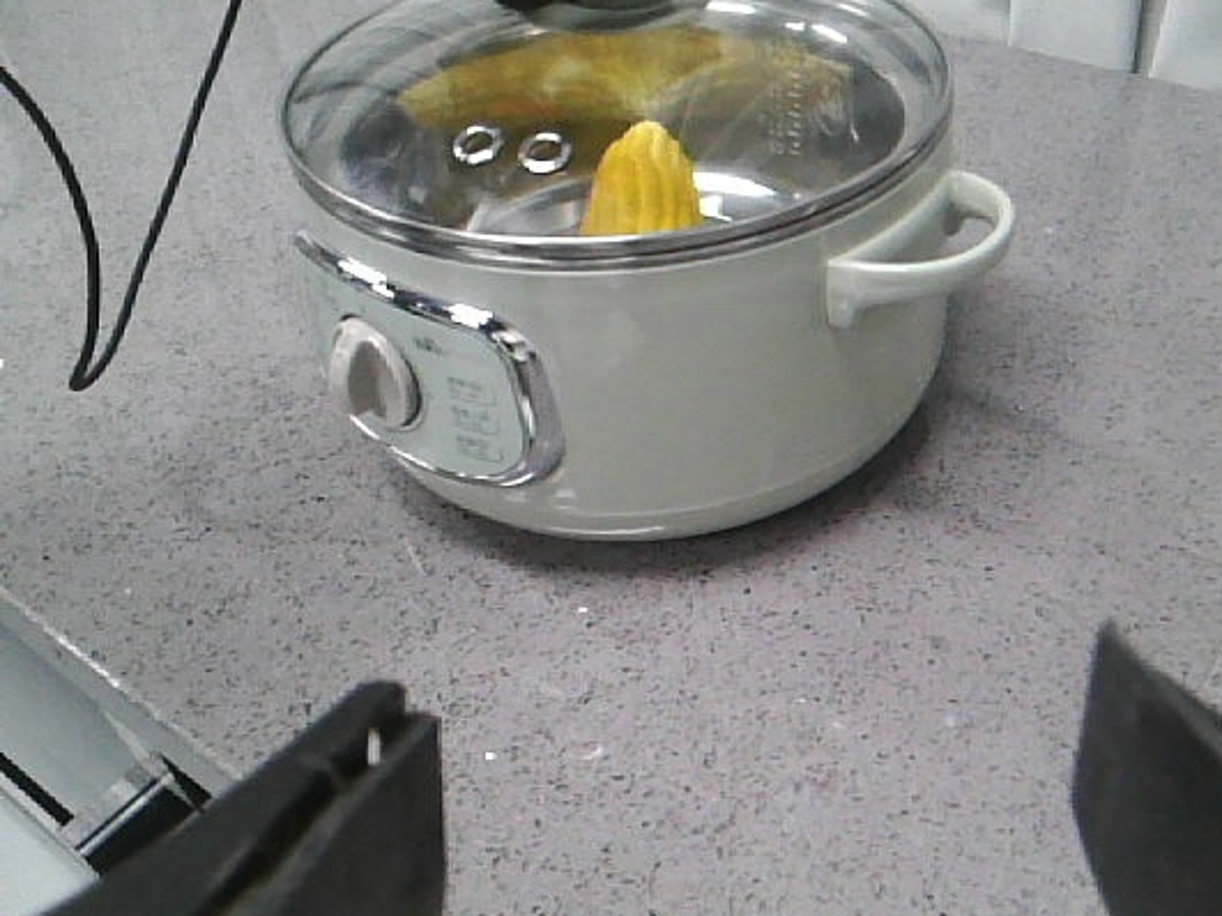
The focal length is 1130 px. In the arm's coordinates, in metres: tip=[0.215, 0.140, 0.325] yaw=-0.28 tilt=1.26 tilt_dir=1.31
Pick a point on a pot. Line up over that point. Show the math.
Pot: at (668, 383)
Where the gripper would land: below the picture
Error right in the picture ≈ -0.030 m
Error up in the picture ≈ 0.216 m
Picture right, in the arm's axes = (cos(yaw), sin(yaw)) = (cos(-0.28), sin(-0.28)) = (0.961, -0.276)
Picture up, in the arm's axes = (-sin(yaw), cos(yaw)) = (0.276, 0.961)
Move = error right × picture right + error up × picture up = -0.030 × (0.961, -0.276) + 0.216 × (0.276, 0.961) = (0.031, 0.216) m
Goal = tip + move = (0.215, 0.140) + (0.031, 0.216) = (0.246, 0.356) m
Distance to move = √(0.031² + 0.216²) = 0.218 m
Lined up already (within 0.02 m)? 0.218 ≥ 0.02, so no
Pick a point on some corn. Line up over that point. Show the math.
Corn: at (640, 194)
Where the gripper would land: below the picture
Error right in the picture ≈ -0.045 m
Error up in the picture ≈ 0.335 m
Picture right, in the arm's axes = (cos(yaw), sin(yaw)) = (cos(-0.28), sin(-0.28)) = (0.961, -0.276)
Picture up, in the arm's axes = (-sin(yaw), cos(yaw)) = (0.276, 0.961)
Move = error right × picture right + error up × picture up = -0.045 × (0.961, -0.276) + 0.335 × (0.276, 0.961) = (0.049, 0.334) m
Goal = tip + move = (0.215, 0.140) + (0.049, 0.334) = (0.264, 0.474) m
Distance to move = √(0.049² + 0.334²) = 0.338 m
Lined up already (within 0.02 m)? 0.338 ≥ 0.02, so no
